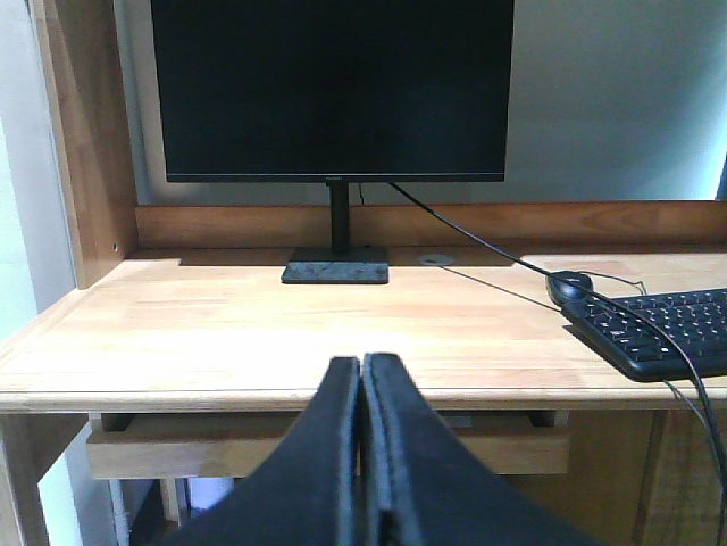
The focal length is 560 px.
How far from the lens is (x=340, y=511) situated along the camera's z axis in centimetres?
6.4

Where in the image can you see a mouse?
(568, 283)

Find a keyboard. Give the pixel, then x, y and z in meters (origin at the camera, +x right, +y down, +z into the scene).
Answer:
[692, 323], at (0.394, 0.084, 0.693)

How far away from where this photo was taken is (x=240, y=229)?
1073mm

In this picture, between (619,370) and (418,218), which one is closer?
(619,370)

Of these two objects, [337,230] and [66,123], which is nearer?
[66,123]

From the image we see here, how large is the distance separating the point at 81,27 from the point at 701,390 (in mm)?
954

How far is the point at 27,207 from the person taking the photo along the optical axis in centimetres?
84.3

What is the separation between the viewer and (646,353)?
635 millimetres

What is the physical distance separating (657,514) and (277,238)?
0.735 metres

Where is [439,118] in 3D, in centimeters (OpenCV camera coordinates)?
(11.5, -21.4, 89.9)

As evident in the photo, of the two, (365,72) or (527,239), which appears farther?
(527,239)

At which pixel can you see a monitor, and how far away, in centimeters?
(332, 85), 88.4 centimeters

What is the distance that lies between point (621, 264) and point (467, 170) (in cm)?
32.4

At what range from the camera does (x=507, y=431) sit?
656 mm

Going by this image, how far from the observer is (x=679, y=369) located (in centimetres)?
62.3

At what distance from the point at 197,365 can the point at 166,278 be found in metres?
0.317

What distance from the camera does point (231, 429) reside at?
0.642 metres

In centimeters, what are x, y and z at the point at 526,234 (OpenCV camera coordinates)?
(31.0, -3.7, 110.0)

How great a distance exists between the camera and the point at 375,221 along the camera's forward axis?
3.543 ft
